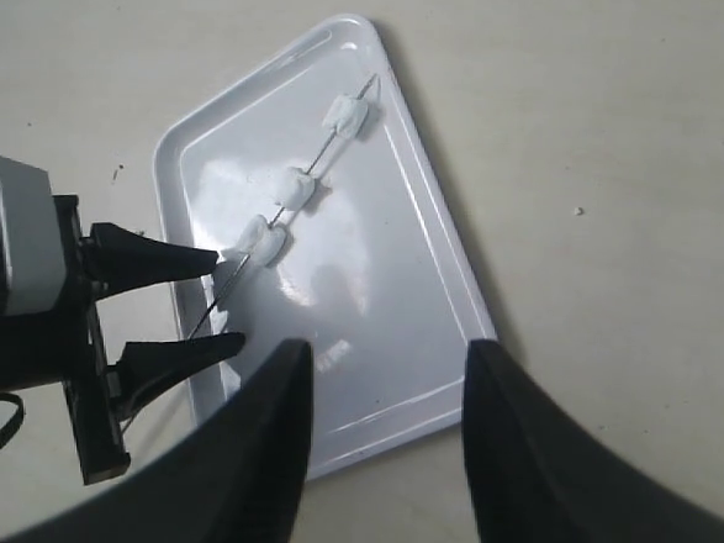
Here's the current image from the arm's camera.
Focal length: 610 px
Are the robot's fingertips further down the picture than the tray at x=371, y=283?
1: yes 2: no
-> 1
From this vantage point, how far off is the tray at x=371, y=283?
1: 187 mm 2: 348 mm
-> 2
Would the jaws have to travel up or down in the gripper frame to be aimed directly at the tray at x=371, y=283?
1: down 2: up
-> 1
